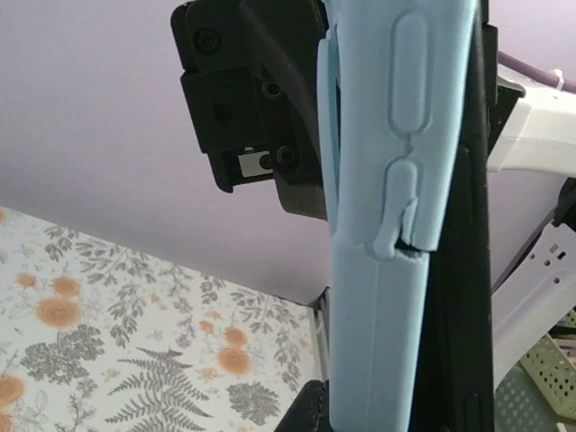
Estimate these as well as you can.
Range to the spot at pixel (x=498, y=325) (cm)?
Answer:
Around 44.6 cm
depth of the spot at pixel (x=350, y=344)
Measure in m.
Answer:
Around 0.067 m
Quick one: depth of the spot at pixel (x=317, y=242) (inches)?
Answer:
Around 30.7 in
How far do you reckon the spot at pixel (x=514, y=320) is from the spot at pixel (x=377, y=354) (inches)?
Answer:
Around 16.7 in
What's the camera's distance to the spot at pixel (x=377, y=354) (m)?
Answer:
Around 0.066 m
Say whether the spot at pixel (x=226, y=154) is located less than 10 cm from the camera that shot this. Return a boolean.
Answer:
False
